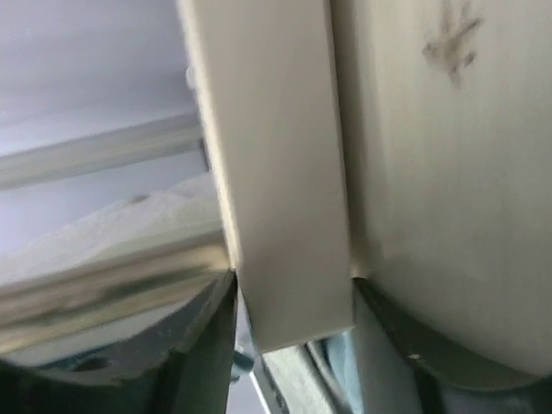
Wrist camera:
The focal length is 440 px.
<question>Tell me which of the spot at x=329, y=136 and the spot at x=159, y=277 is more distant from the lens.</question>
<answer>The spot at x=159, y=277</answer>
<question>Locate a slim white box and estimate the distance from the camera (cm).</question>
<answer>x=277, y=178, 11.9 cm</answer>
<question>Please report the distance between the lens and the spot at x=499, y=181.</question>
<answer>7.9 cm</answer>
